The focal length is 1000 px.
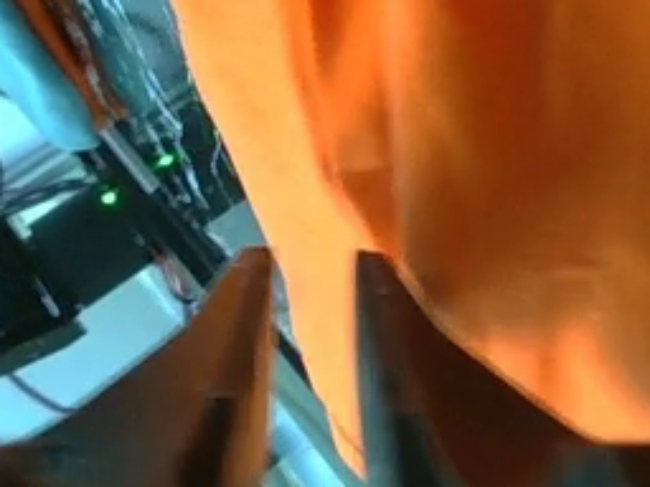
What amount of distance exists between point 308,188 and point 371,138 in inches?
1.85

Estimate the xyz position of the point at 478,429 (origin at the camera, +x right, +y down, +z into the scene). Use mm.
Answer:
(12, 15, 81)

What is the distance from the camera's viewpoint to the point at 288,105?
0.17m

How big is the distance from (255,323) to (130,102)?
0.34m

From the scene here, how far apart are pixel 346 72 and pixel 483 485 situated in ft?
0.26

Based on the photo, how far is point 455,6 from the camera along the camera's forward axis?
102mm

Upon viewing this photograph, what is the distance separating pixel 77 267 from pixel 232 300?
1.613 feet

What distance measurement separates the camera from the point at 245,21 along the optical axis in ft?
0.57

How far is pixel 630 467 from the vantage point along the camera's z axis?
0.132 feet

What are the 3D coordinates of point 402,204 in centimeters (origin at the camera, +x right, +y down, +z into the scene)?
(1.0, -0.5, 12.7)

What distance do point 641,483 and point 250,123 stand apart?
167 millimetres

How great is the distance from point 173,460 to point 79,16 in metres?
0.36

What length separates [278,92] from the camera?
0.18 meters

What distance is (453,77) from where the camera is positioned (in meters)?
0.11

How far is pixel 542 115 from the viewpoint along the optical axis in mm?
106

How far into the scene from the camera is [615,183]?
0.344ft

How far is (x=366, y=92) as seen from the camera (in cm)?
13.2

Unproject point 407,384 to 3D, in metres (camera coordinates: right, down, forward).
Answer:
(0.008, 0.013, 0.093)
